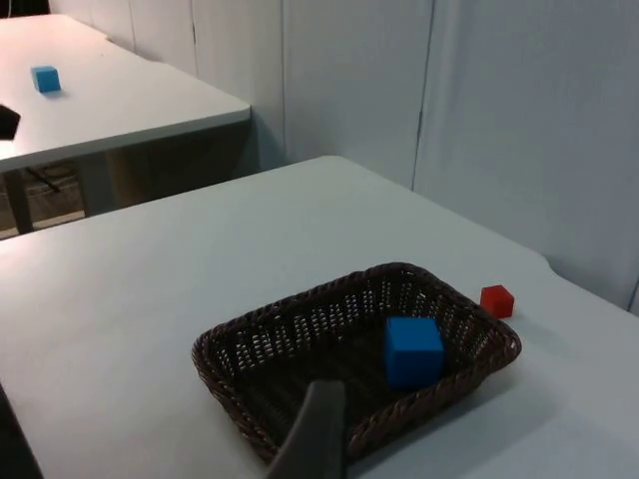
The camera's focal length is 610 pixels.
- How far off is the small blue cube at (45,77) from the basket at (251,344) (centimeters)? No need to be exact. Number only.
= 111
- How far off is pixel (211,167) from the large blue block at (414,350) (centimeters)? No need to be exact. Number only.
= 116
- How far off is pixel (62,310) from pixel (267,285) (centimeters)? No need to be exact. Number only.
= 25
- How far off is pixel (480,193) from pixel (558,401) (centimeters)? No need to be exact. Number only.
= 39
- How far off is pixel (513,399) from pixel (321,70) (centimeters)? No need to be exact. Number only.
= 74
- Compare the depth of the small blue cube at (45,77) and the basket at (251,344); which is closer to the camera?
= basket
